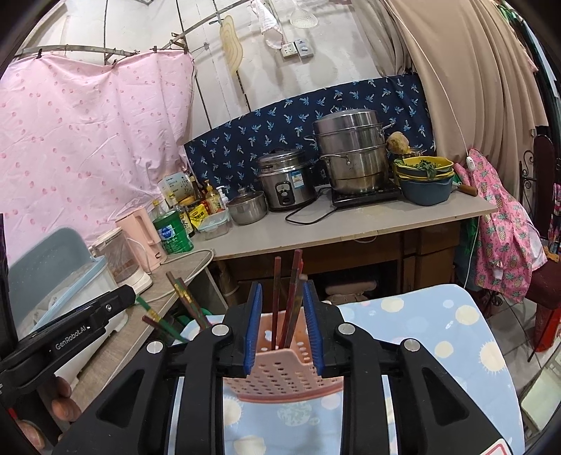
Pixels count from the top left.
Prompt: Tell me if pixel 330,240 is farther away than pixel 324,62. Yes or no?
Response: no

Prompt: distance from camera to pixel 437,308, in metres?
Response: 0.321 m

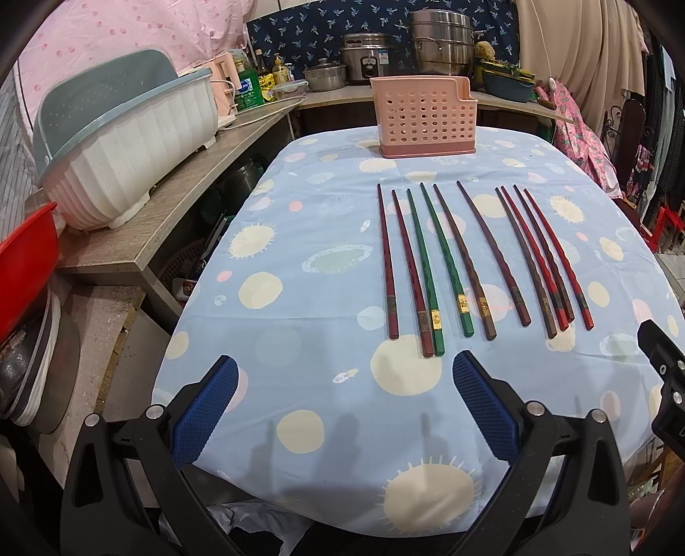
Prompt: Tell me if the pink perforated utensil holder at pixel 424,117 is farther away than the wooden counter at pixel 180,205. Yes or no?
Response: yes

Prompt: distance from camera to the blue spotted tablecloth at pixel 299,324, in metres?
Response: 0.229 m

